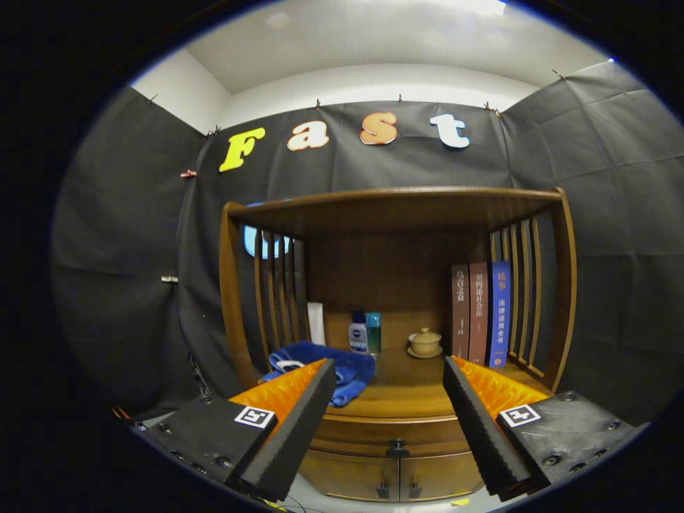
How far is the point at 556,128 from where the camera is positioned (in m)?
0.578

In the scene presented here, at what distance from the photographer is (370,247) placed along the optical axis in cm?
64.5

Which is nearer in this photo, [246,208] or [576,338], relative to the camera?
[246,208]

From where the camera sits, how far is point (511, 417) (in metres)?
0.045

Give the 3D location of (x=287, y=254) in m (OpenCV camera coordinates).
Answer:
(-0.142, -0.006, 0.592)

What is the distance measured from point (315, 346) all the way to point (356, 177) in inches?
33.00

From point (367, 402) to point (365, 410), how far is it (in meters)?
0.025

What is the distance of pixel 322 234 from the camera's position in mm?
600

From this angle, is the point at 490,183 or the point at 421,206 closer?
the point at 421,206

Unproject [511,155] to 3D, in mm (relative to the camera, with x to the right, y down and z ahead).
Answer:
(888, -671, 922)

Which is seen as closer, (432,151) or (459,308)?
(459,308)

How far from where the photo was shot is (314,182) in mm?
1041

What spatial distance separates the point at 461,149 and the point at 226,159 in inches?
50.90

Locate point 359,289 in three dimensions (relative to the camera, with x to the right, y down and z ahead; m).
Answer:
(0.047, 0.105, 0.641)

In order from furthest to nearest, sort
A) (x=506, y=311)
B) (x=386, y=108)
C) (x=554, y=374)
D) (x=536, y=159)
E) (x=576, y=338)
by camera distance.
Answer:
(x=386, y=108) > (x=536, y=159) > (x=576, y=338) > (x=506, y=311) > (x=554, y=374)

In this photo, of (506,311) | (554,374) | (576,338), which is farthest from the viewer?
(576,338)

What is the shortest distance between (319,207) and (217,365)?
1.238 meters

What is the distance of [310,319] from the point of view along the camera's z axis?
596 mm

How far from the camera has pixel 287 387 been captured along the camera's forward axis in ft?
0.339

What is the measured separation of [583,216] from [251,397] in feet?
3.600

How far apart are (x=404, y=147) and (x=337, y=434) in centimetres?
122.2

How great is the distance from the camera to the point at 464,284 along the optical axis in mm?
422

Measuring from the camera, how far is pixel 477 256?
0.564m
